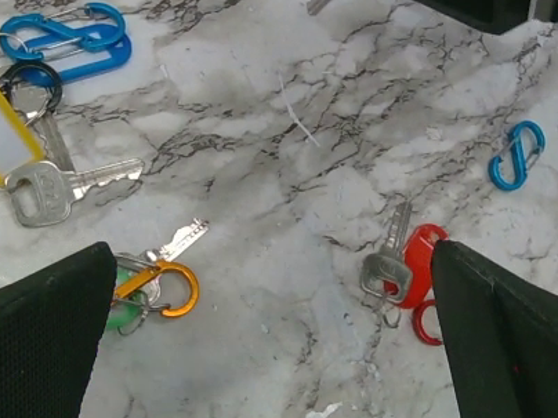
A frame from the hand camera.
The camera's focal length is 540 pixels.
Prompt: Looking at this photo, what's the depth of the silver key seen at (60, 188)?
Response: 8.6 inches

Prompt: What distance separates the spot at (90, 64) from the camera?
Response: 9.1 inches

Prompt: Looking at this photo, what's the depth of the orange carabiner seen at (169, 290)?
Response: 8.9 inches

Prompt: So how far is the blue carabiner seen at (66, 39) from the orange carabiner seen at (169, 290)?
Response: 4.5 inches

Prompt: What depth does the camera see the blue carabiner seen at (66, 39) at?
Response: 9.0 inches

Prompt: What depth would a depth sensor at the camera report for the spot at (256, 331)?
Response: 9.2 inches

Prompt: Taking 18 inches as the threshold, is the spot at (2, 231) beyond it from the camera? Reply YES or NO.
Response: NO

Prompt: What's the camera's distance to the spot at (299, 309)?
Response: 9.6 inches

